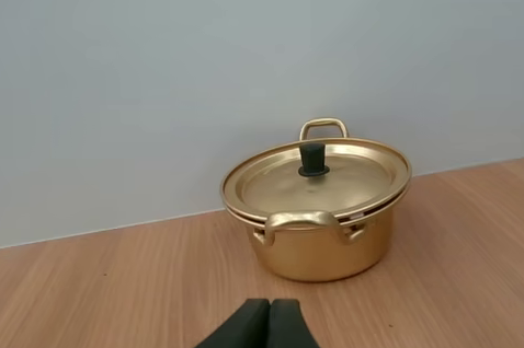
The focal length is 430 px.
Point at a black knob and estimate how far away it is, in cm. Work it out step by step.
Location: (314, 166)
Opposite edges: (314, 142), (314, 175)
Span in pixels = 175 - 142 = 33 px
Physical span ≈ 2.8 cm
Distance from the camera = focal length · physical span / span in pixels = 430 · 2.8 / 33 = 36.5 cm
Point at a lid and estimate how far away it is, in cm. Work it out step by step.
Location: (345, 177)
Opposite edges: (231, 171), (409, 168)
Span in pixels = √((409 - 231)² + (171 - 168)²) = 178 px
Physical span ≈ 16.7 cm
Distance from the camera = focal length · physical span / span in pixels = 430 · 16.7 / 178 = 40.3 cm
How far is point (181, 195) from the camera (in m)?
0.488
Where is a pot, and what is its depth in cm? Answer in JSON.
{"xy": [314, 199], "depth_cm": 34.2}
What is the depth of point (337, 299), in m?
0.346
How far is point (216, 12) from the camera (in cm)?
40.4
